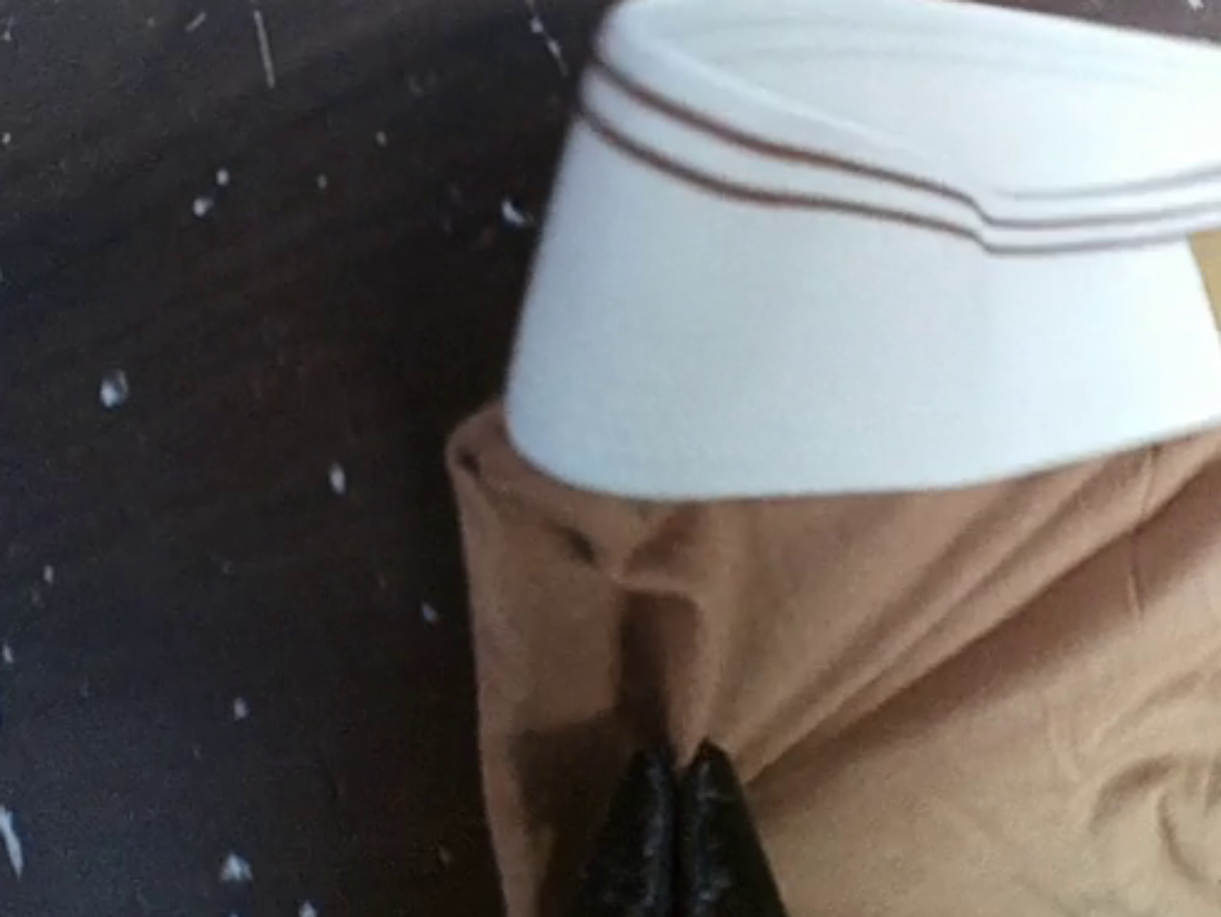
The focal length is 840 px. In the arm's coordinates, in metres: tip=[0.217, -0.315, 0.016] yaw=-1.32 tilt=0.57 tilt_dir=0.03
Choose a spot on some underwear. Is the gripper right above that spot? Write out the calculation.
Underwear: pixel (933, 467)
Spot straight below the gripper: (668, 769)
Error right in the picture ≈ 0.034 m
Error up in the picture ≈ 0.039 m
Picture right, in the arm's axes = (cos(yaw), sin(yaw)) = (cos(-1.32), sin(-1.32)) = (0.248, -0.969)
Picture up, in the arm's axes = (-sin(yaw), cos(yaw)) = (0.969, 0.248)
Move = error right × picture right + error up × picture up = 0.034 × (0.248, -0.969) + 0.039 × (0.969, 0.248) = (0.046, -0.023) m
New position = tip + move = (0.217, -0.315) + (0.046, -0.023) = (0.263, -0.338) m
Length of the move = √(0.046² + (-0.023)²) = 0.051 m
Lined up (within 0.02 m)? 0.051 ≥ 0.02, so no
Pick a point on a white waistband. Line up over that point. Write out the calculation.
White waistband: pixel (878, 242)
Spot straight below the gripper: (668, 769)
Error right in the picture ≈ 0.026 m
Error up in the picture ≈ 0.068 m
Picture right, in the arm's axes = (cos(yaw), sin(yaw)) = (cos(-1.32), sin(-1.32)) = (0.248, -0.969)
Picture up, in the arm's axes = (-sin(yaw), cos(yaw)) = (0.969, 0.248)
Move = error right × picture right + error up × picture up = 0.026 × (0.248, -0.969) + 0.068 × (0.969, 0.248) = (0.072, -0.008) m
New position = tip + move = (0.217, -0.315) + (0.072, -0.008) = (0.289, -0.323) m
Length of the move = √(0.072² + (-0.008)²) = 0.072 m
Already lined up (within 0.02 m)? 0.072 ≥ 0.02, so no
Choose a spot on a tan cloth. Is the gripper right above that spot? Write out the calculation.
Tan cloth: pixel (1122, 691)
Spot straight below the gripper: (668, 769)
Error right in the picture ≈ 0.067 m
Error up in the picture ≈ 0.004 m
Picture right, in the arm's axes = (cos(yaw), sin(yaw)) = (cos(-1.32), sin(-1.32)) = (0.248, -0.969)
Picture up, in the arm's axes = (-sin(yaw), cos(yaw)) = (0.969, 0.248)
Move = error right × picture right + error up × picture up = 0.067 × (0.248, -0.969) + 0.004 × (0.969, 0.248) = (0.020, -0.064) m
New position = tip + move = (0.217, -0.315) + (0.020, -0.064) = (0.237, -0.379) m
Length of the move = √(0.020² + (-0.064)²) = 0.067 m
Lined up (within 0.02 m)? 0.067 ≥ 0.02, so no
